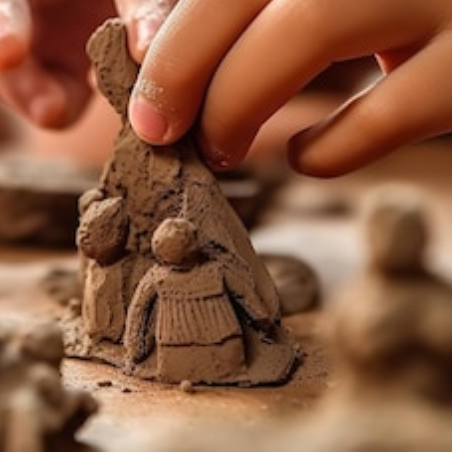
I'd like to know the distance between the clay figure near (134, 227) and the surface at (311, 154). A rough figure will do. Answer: 43mm
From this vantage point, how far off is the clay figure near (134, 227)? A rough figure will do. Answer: 454mm
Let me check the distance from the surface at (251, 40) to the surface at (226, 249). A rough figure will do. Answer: 46mm
